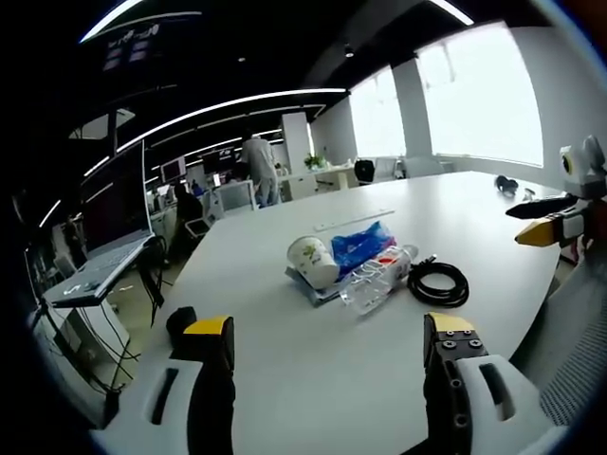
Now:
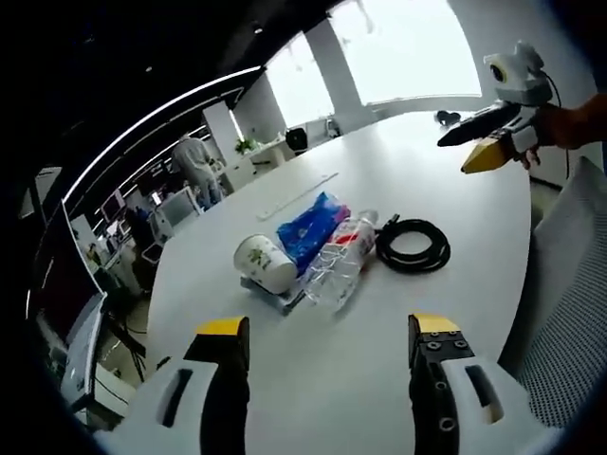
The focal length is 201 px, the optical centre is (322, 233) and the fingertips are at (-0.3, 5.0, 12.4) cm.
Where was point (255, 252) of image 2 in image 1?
[309, 248]
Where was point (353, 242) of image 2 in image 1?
[392, 265]
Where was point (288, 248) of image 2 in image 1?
[336, 257]
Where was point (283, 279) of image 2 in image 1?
[324, 277]
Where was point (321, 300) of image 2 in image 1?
[350, 304]
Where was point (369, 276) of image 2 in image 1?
[395, 297]
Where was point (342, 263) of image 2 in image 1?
[377, 280]
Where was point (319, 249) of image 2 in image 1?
[362, 262]
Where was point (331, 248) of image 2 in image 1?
[373, 264]
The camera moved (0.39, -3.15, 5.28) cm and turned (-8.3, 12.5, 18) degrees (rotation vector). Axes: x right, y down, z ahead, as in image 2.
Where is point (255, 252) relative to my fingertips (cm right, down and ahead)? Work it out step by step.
Match in image 1: (309, 248)
Lens distortion: small
Without the rotation = (309, 248) rotated by (8.3, -12.5, -18) degrees = (265, 230)
Shift in y = 230 - 252 = -22 px
Pixels from centre = 230 - 233 = -3 px
Depth = (focal length × move down - pixels from centre × move ahead) / shift = (201 × (-3.15) - (-3) × 5.28) / (-22) = (-633.15 - (-15.84)) / (-22) = -617.31 / (-22) = 28.1 cm
Right of the camera ≈ -9.8 cm
Down from the camera ≈ 2.8 cm
From the fingertips = (right, down, depth) - fingertips = (-9.8, 2.8, 28.1) - (-0.3, 5.0, 12.4) = (-9.5, -2.2, 15.7) cm
Would the fingertips close on that exact spot? no
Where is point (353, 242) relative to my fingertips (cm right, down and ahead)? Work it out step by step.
Match in image 1: (392, 265)
Lens distortion: small
Without the rotation = (392, 265) rotated by (8.3, -12.5, -18) degrees = (348, 220)
Shift in y = 220 - 242 = -22 px
Pixels from centre = 220 - 233 = -13 px
Depth = (focal length × move down - pixels from centre × move ahead) / shift = (201 × (-3.15) - (-13) × 5.28) / (-22) = (-633.15 - (-68.64)) / (-22) = -564.51 / (-22) = 25.7 cm
Right of the camera = (x - centre x) × depth / focal length = (353 - 322) × 25.7 / 201 = 4.0 cm
Down from the camera = (y - centre y) × depth / focal length = (242 - 233) × 25.7 / 201 = 1.2 cm
From the fingertips = (right, down, depth) - fingertips = (4.0, 1.2, 25.7) - (-0.3, 5.0, 12.4) = (4.3, -3.8, 13.3) cm
Would the fingertips close on that exact spot? no
